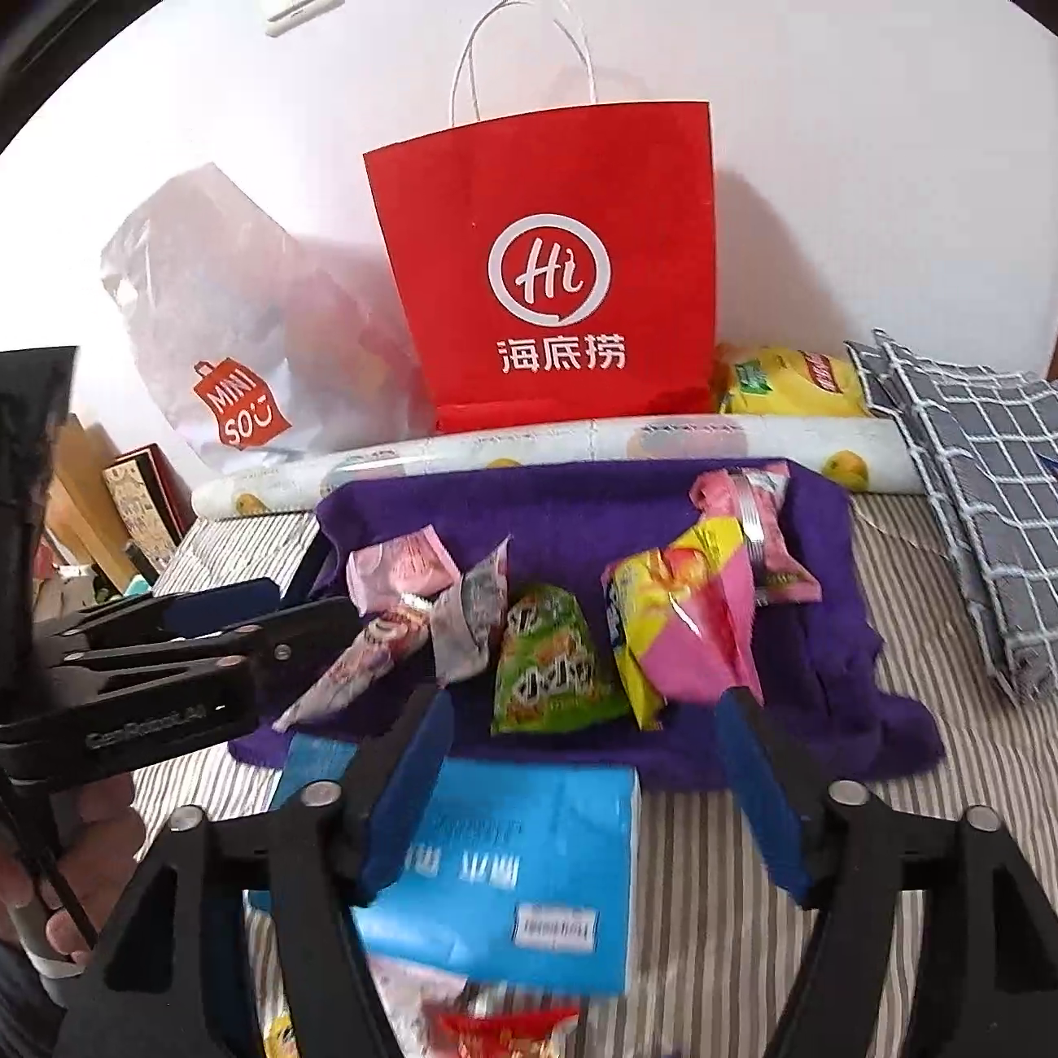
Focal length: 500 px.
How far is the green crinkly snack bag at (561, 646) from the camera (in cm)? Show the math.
Physical size ≈ 6.8 cm
Endpoints: (561, 588), (561, 734)
Apparent size = 734 − 588 = 146 px
Depth = focal length × physical size ÷ apparent size = 500 × 6.8 ÷ 146 = 23.3 cm
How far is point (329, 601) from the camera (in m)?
0.159
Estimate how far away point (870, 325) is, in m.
0.398
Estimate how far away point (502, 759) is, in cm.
18.9
